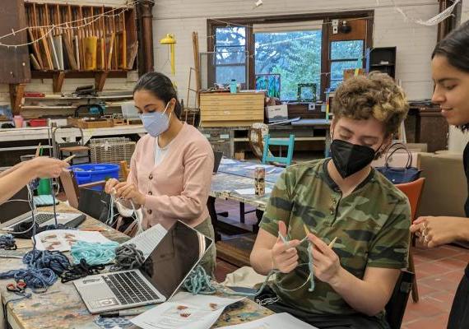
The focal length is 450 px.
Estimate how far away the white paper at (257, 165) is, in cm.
451.6
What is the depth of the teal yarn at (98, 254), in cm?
189.5
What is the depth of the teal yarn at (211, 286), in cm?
161.2
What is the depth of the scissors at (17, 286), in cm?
160.7
